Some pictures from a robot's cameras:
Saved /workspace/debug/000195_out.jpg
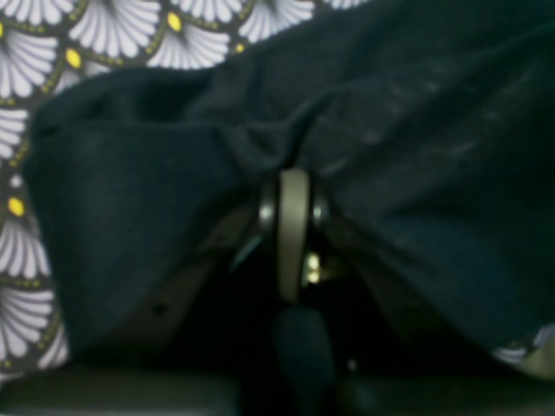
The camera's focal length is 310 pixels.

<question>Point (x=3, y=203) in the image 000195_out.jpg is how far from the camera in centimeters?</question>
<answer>9.2 centimeters</answer>
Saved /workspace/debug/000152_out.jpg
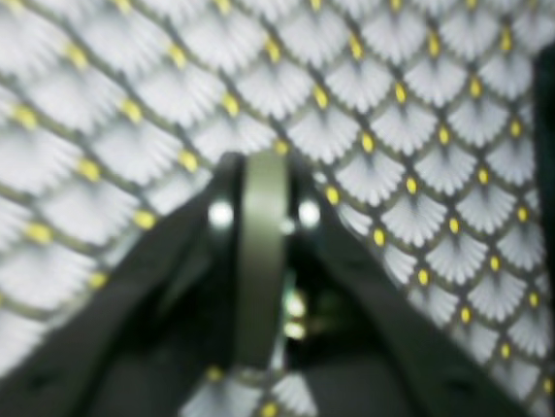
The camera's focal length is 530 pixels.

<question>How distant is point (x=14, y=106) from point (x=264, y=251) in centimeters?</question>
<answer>12.1 centimeters</answer>
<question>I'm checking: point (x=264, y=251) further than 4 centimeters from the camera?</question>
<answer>yes</answer>
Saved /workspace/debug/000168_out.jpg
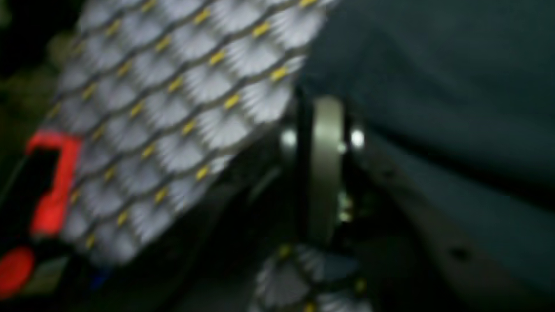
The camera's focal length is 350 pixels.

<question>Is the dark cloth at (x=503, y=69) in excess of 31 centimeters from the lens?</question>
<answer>no</answer>
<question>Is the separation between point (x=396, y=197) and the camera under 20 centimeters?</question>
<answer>yes</answer>
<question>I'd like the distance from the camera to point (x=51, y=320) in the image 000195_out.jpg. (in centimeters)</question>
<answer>9.3 centimeters</answer>
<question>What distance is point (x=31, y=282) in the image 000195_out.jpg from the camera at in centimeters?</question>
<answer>9.3 centimeters</answer>
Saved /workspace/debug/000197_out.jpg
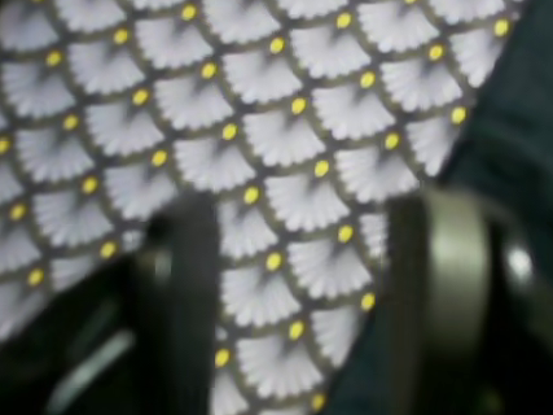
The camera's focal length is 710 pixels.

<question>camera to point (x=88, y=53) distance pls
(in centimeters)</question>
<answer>29.1 centimeters</answer>
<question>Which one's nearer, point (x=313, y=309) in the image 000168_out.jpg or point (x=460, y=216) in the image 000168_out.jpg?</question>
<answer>point (x=460, y=216) in the image 000168_out.jpg</answer>
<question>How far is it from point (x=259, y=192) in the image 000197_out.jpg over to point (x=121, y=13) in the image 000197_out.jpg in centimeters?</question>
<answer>9.4 centimeters</answer>
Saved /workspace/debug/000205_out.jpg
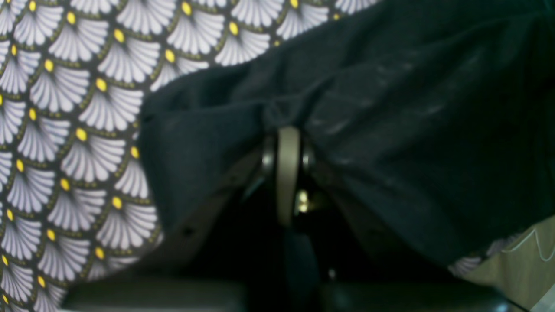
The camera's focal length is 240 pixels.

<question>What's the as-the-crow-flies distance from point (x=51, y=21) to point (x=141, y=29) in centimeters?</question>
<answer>4.7 centimeters</answer>
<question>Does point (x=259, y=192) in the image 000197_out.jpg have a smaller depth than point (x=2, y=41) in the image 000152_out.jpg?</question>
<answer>no</answer>
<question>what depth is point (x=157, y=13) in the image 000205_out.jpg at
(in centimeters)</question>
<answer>12.7 centimeters</answer>
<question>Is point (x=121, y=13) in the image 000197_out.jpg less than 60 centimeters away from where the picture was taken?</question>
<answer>yes</answer>
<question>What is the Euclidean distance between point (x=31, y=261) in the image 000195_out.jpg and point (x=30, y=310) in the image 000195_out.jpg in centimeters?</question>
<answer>1.5 centimeters</answer>
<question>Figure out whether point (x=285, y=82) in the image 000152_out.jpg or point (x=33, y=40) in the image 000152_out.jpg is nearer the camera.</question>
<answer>point (x=33, y=40) in the image 000152_out.jpg</answer>
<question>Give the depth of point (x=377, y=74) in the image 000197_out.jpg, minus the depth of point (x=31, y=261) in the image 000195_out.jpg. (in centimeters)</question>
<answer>18.5 centimeters</answer>
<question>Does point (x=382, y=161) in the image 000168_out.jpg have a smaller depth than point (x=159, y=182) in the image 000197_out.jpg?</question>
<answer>yes</answer>
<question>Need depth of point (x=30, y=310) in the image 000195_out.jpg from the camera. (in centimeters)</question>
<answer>9.3 centimeters</answer>
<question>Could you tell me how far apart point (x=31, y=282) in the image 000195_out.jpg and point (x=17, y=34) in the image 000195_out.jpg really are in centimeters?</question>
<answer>7.2 centimeters</answer>
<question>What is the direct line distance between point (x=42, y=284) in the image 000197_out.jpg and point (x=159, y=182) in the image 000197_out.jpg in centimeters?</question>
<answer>5.8 centimeters</answer>
